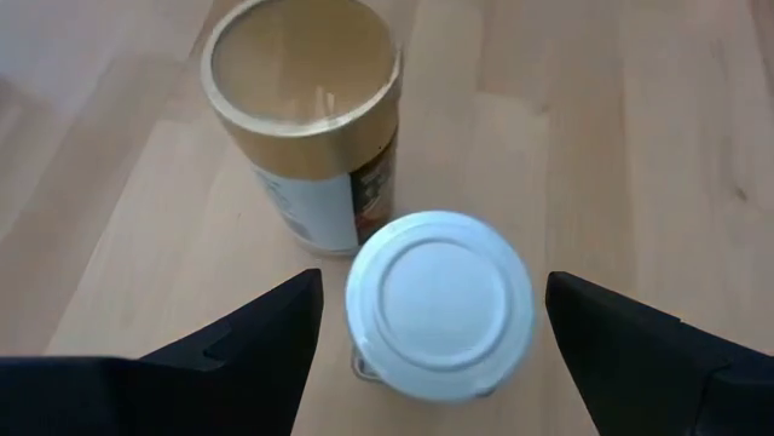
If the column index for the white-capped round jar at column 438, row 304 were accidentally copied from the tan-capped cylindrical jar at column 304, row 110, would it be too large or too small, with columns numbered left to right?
Too small
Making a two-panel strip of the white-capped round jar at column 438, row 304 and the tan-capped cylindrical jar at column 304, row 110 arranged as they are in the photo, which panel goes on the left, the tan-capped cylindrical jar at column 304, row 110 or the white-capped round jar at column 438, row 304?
The tan-capped cylindrical jar
